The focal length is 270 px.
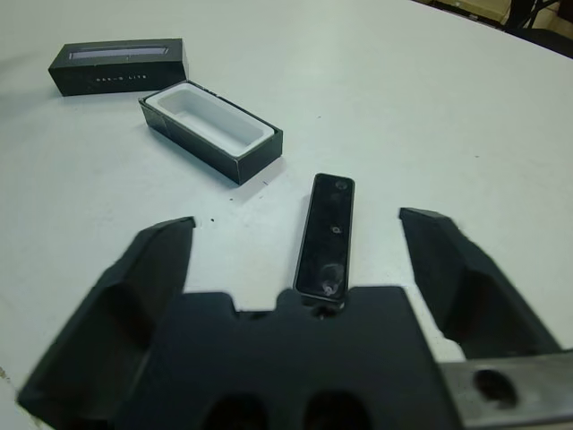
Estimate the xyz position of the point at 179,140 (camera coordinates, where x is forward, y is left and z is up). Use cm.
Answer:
(20.4, 8.9, 6.9)

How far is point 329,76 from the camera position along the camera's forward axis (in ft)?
0.98

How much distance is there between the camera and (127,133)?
213mm

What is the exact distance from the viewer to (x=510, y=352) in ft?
0.21

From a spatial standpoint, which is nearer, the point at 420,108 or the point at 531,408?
the point at 531,408

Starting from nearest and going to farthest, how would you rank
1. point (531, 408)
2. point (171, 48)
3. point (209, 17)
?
point (531, 408), point (171, 48), point (209, 17)

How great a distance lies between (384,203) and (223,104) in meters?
0.15

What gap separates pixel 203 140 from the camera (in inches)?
7.22

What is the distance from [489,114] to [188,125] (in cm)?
29.8

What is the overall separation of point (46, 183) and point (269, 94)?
19.9 centimetres

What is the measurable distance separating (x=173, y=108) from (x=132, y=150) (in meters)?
0.05

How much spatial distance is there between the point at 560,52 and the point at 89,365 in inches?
90.34

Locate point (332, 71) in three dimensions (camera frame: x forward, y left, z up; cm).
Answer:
(30.6, -4.2, 18.3)

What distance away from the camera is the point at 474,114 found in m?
0.28

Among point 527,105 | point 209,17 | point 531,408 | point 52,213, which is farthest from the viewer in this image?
point 209,17

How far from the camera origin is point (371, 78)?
11.96 inches

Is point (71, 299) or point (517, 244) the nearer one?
point (71, 299)

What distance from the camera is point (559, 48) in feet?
4.75

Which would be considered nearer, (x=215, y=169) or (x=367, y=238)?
(x=367, y=238)

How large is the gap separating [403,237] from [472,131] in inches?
6.44

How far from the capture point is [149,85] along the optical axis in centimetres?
24.7

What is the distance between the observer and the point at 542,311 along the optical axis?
5.98 inches

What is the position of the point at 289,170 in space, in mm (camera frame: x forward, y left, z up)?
(204, 5, 45)
